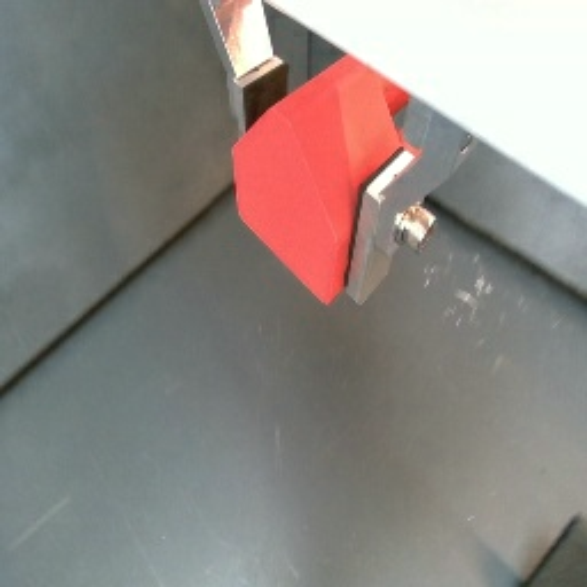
1. Quick check: how far is the spot at pixel [526, 267] from the spot at pixel [49, 338]? Report lengths in cm.
31.4 cm
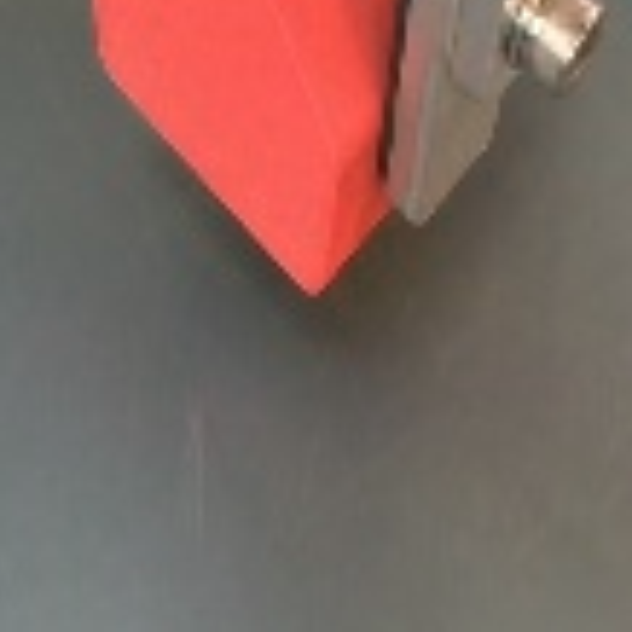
2. Quick check: how far is the spot at pixel [258, 182] from the spot at pixel [327, 571]? Report lengths in cm.
4.9 cm
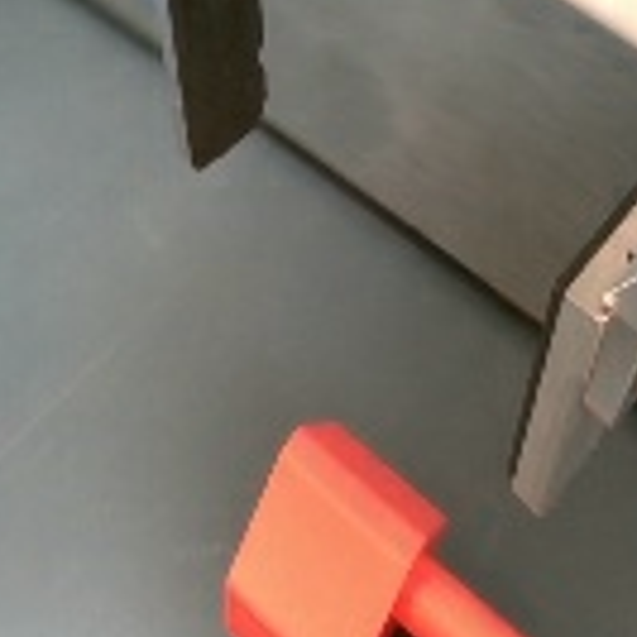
3. Quick check: how far is the spot at pixel [476, 21] from the spot at pixel [399, 562]? Report lengths in cm.
18.2 cm
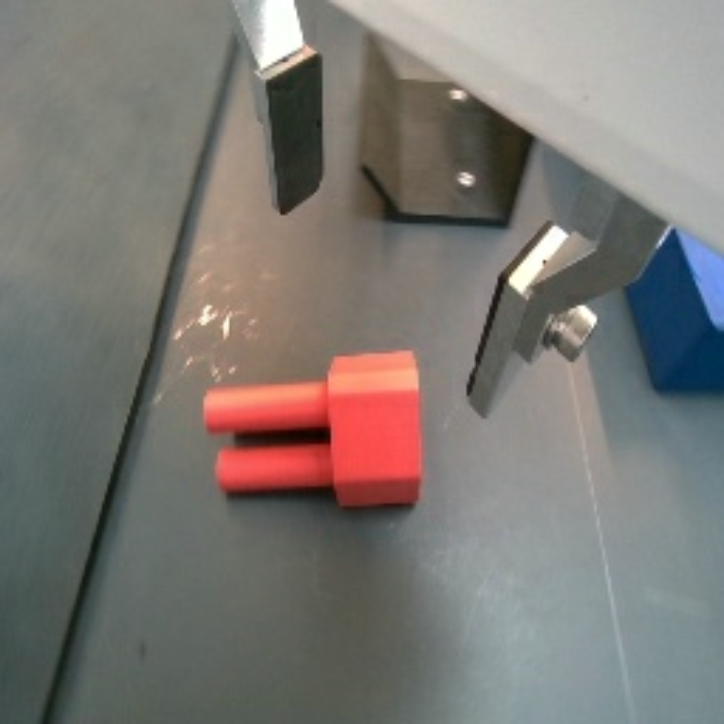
4. Quick check: how far is the spot at pixel [394, 527] from the spot at pixel [46, 668]? Report lengths in cm.
16.0 cm
